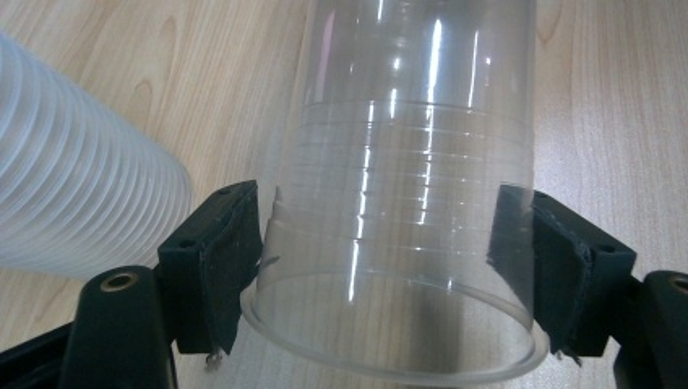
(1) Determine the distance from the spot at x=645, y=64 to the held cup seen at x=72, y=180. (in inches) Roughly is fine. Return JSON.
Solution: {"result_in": 9}
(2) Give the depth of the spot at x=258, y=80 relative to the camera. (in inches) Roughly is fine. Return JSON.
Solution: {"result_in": 8}
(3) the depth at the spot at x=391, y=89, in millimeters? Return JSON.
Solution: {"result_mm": 71}
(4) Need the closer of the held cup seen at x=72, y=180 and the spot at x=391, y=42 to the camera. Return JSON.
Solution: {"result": "spot at x=391, y=42"}
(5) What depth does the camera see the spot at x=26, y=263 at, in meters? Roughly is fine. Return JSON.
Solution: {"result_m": 0.12}
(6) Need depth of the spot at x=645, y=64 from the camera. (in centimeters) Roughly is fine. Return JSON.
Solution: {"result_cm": 16}
